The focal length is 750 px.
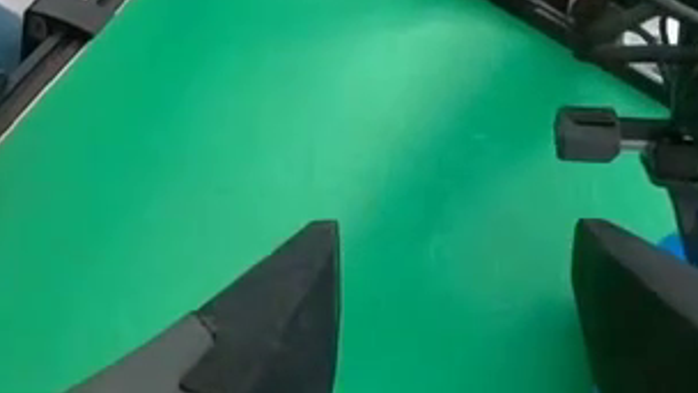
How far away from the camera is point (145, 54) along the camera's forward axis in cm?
48.5

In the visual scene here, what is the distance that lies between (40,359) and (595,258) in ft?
1.079

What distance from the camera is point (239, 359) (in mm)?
67

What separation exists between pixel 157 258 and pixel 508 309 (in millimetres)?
228

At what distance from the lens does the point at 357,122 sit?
1.737 ft

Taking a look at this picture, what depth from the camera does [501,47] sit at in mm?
651

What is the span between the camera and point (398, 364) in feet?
1.447

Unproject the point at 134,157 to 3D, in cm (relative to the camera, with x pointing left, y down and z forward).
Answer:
(12.5, -2.4, 44.2)

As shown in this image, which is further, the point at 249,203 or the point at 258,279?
the point at 249,203

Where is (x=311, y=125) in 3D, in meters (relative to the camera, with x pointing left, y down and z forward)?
(0.026, -0.049, 0.511)

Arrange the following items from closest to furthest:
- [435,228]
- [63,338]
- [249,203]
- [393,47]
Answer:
[63,338] < [249,203] < [435,228] < [393,47]

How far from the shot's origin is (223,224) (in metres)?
0.443

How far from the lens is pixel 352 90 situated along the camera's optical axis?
0.544 m

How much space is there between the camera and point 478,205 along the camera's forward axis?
53.5cm

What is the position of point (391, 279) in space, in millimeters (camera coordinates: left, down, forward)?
(-27, 51, 471)

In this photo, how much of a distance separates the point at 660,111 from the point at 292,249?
0.685 metres

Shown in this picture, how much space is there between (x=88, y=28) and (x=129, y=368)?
0.451 m

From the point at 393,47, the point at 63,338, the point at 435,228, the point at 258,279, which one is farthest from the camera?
the point at 393,47

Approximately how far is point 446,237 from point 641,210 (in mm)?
202

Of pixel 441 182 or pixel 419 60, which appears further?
pixel 419 60

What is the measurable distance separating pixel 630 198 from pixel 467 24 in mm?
205

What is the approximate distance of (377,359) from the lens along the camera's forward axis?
43.7 cm

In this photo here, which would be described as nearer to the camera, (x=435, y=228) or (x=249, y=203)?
(x=249, y=203)
